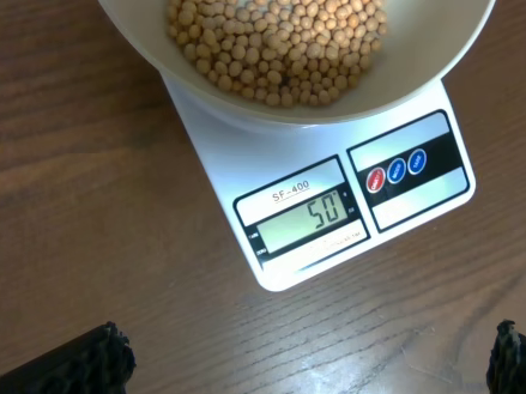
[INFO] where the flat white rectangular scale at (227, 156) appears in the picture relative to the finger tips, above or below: above
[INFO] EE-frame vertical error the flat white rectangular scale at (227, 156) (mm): 6 up
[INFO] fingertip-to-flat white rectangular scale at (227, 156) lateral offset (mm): 48 to the left
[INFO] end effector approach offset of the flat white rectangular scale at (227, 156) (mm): 142
